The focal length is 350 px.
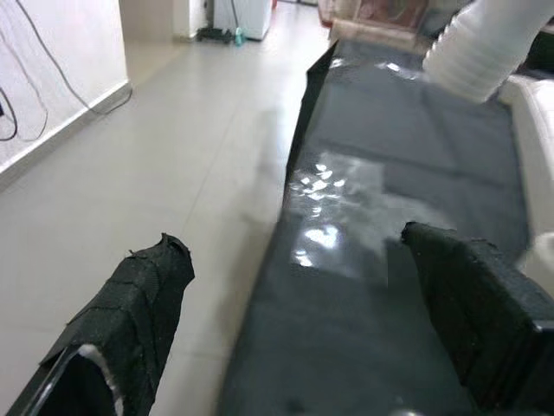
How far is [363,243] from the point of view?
0.881 ft

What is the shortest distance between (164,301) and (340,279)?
0.170 metres

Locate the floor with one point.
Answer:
(156,173)

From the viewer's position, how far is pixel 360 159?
0.375 m

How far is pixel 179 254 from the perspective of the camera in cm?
9.3

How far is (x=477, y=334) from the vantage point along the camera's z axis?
0.071m

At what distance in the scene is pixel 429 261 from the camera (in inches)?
3.59

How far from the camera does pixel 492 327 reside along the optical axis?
67mm

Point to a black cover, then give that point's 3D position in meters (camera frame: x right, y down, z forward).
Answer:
[397,217], at (0.100, 0.008, 0.303)

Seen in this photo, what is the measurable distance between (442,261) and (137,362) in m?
0.071

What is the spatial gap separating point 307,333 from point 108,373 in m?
0.151

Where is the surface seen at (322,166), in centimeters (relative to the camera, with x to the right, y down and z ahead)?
(4.1, -4.1, 34.9)

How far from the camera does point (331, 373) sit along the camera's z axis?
182 mm

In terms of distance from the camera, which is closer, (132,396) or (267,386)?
(132,396)

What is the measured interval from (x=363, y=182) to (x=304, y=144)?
8.2 cm

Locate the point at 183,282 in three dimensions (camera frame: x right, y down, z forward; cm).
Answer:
(-2.6, 2.0, 9.5)

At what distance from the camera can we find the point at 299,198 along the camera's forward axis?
0.302 m

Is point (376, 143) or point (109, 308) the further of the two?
point (376, 143)

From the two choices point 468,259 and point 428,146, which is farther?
point 428,146
